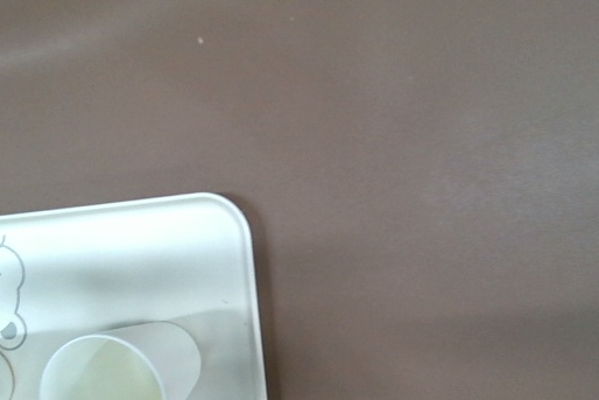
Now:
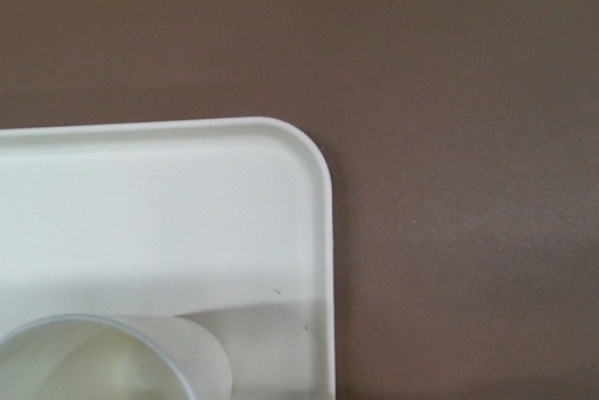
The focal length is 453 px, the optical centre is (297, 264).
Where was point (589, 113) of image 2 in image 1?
[421, 168]
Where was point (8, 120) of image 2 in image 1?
[47, 200]
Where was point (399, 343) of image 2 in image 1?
[305, 329]
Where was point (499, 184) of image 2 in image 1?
[363, 221]
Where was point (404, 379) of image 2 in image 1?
[310, 352]
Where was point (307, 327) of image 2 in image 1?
[245, 322]
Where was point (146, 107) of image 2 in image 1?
[132, 186]
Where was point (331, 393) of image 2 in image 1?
[261, 364]
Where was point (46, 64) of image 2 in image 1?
[66, 161]
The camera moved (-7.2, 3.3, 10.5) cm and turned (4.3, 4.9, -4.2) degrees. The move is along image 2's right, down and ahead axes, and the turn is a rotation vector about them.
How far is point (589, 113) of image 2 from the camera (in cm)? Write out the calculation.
Match in image 1: (421, 168)
Lens distortion: small
Corrected for the turn = (421, 168) rotated by (-4.3, -4.9, 4.2) degrees = (384, 212)
Disparity in x = 384 - 589 = -205 px
Pixels from centre = 384 - 297 = 87 px
Depth = (focal length · move right - pixels from centre · move ahead) / disparity = (453 · (-7.2) - 87 · 10.5) / (-205) = (-3261.6 - 913.5) / (-205) = -4175.1 / (-205) = 20.4 cm
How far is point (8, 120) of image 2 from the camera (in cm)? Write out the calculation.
Match in image 1: (47, 200)
Lens distortion: small
Corrected for the turn = (47, 200) rotated by (-4.3, -4.9, 4.2) degrees = (1, 212)
Disparity in y = 212 - 120 = 92 px
Pixels from centre = 212 - 264 = -52 px
Depth = (focal length · move down - pixels from centre · move ahead) / disparity = (453 · 3.3 - (-52) · 10.5) / 92 = (1494.9 - (-546)) / 92 = 2040.9 / 92 = 22.2 cm
